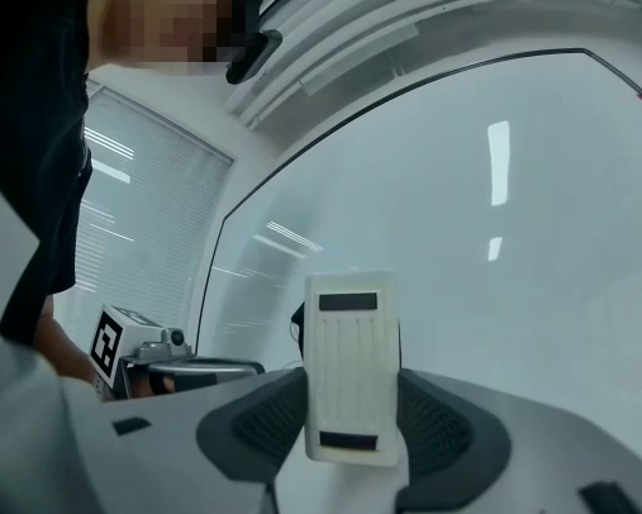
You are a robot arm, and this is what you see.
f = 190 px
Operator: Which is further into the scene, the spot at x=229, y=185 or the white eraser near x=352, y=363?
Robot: The spot at x=229, y=185
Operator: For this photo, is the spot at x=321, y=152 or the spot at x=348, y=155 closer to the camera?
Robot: The spot at x=348, y=155
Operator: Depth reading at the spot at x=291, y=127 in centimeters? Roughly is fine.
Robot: About 174cm
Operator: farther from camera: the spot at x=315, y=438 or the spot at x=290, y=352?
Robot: The spot at x=290, y=352
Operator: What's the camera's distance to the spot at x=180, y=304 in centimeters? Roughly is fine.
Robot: About 91cm
